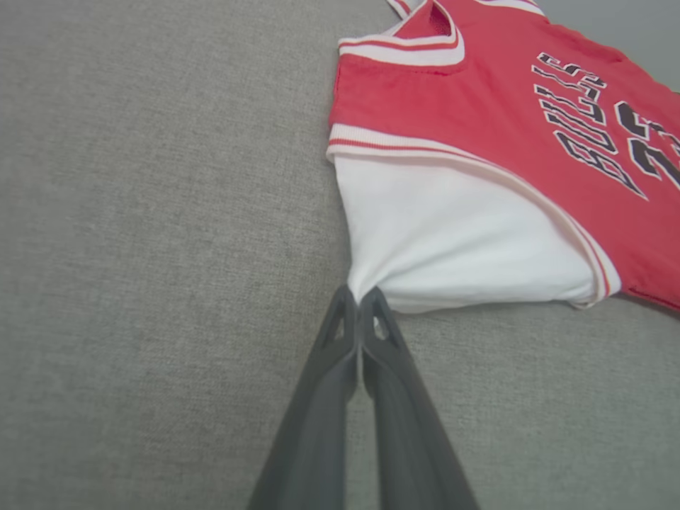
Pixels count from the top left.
1. Work out which of the spot at [468, 377] and the spot at [42, 357] is closer to the camera. Return JSON.
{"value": "spot at [42, 357]"}
2. Please tell me whether the spot at [239, 297] or the spot at [321, 186] is farther from the camera. Return JSON.
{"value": "spot at [321, 186]"}
3. For my depth test, please say which of the spot at [119, 168] and the spot at [514, 43] is the farther object. Return JSON.
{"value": "spot at [514, 43]"}
4. please estimate depth for the spot at [257, 329]
Report lengths in inches. A rough figure will do. Return JSON.
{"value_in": 5}
5. How far apart are the spot at [119, 168] and the spot at [42, 357] in real space, point to point, in inches? A rough figure will do. Return JSON.
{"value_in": 3}
6. What's the as-the-crow-flies distance from the spot at [468, 377] to the spot at [514, 43], in inches? A rough figure will do. Return JSON.
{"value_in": 10}
7. Let me check the distance from the spot at [257, 329] to the spot at [321, 186]. Report lengths in inches. A rough figure will do. Return JSON.
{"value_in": 3}
